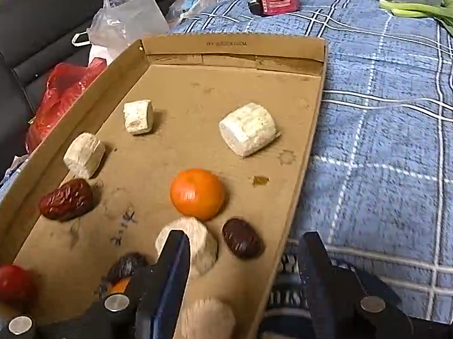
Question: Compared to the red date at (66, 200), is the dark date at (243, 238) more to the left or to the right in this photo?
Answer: right

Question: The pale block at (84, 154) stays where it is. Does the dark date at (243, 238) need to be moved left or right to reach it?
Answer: left

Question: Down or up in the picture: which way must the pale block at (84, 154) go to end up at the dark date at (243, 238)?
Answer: down

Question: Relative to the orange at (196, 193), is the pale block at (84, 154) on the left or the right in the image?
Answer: left

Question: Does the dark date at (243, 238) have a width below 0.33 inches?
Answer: No.

